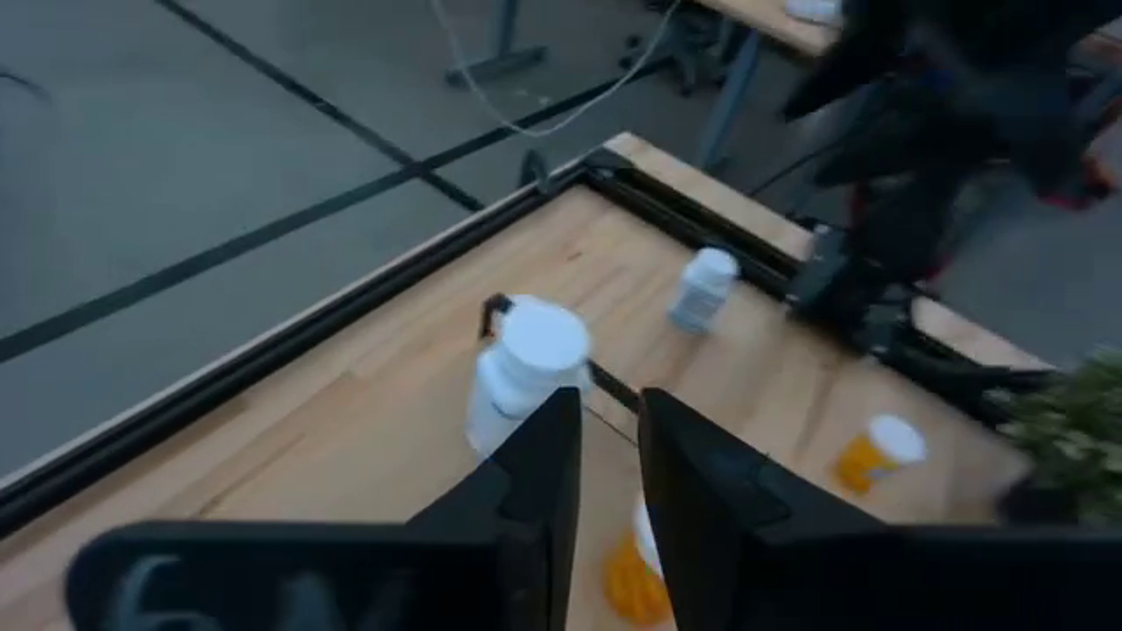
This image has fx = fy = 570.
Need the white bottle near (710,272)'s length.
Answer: around 9.3cm
